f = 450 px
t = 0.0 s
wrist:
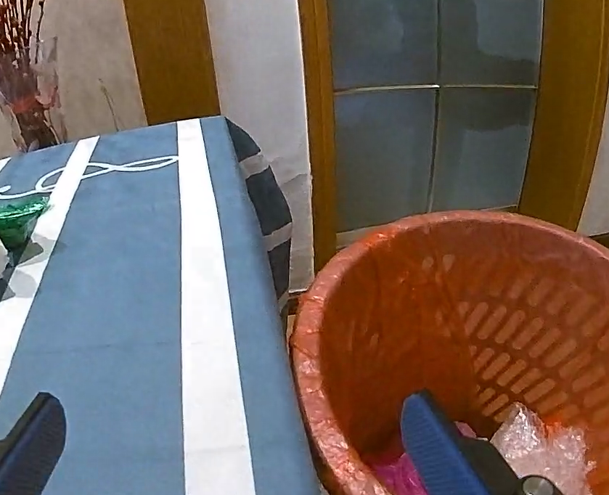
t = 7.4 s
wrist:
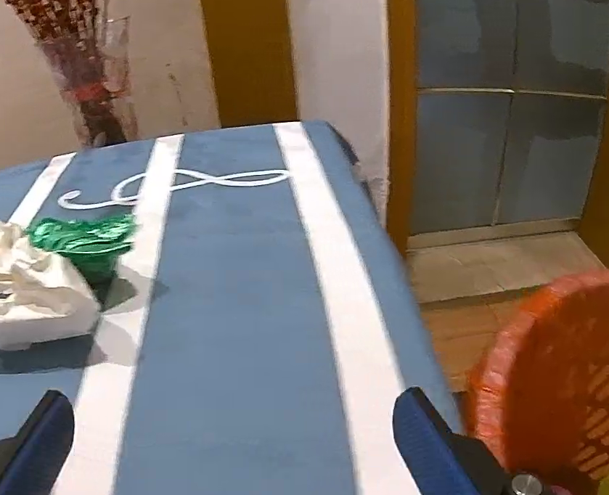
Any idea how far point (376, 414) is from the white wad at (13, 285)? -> ~19.2 centimetres
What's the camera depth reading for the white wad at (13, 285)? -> ~19.5 centimetres
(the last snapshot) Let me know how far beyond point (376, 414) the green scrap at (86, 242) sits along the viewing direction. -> ~7.3 centimetres
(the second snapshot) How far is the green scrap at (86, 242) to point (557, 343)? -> ~32.5 centimetres
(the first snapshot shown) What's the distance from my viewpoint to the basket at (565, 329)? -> ~33.4 centimetres
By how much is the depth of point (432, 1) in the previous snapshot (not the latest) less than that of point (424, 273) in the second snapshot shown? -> 23.6 centimetres
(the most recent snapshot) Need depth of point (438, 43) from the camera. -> ~113.9 centimetres
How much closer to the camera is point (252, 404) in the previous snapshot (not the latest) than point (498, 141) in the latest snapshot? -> 115.1 centimetres
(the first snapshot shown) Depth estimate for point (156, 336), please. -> ~22.8 centimetres
